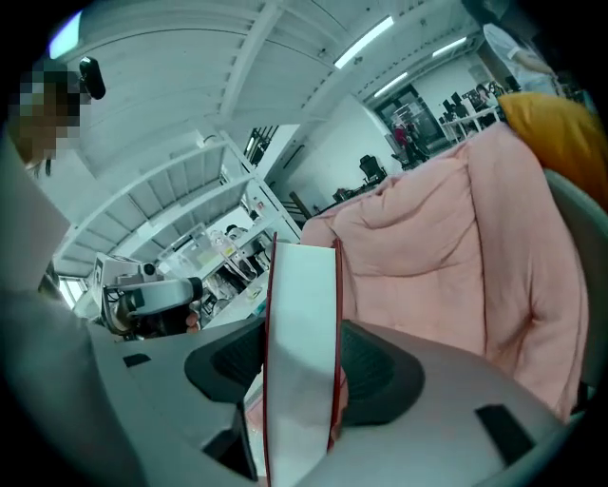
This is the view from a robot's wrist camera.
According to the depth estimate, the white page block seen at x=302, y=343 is 3.4 in from the camera.
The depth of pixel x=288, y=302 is 3.7 in.
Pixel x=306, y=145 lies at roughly 155.4 in from the camera.
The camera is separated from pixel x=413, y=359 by 1.6 in.
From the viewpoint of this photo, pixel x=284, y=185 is 205.6 in away.
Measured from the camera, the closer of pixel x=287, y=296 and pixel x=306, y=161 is pixel x=287, y=296.
